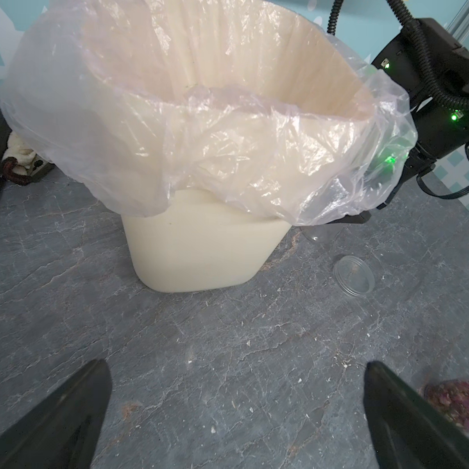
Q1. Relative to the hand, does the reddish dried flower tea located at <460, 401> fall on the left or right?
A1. Right

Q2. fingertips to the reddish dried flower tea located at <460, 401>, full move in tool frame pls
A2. Right 27.1 cm / down 22.8 cm / forward 12.9 cm

